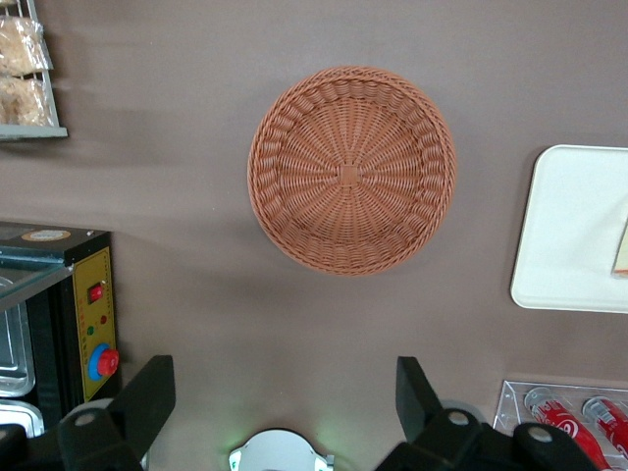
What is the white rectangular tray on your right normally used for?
Holding or serving food
What distance separates the basket at pixel column 352, row 170 from the tray at pixel column 569, row 236, in m? A rough figure will do.
0.37 m
Is the basket at pixel column 352, row 170 nearer than 0.27 m to the camera or not? (yes/no)
No
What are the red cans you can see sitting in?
A clear plastic container
Distance of the spot at column 288, row 219 from the lens, in m? A rough figure will do.
0.59 m
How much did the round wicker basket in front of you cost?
I can't tell its price from a photo.
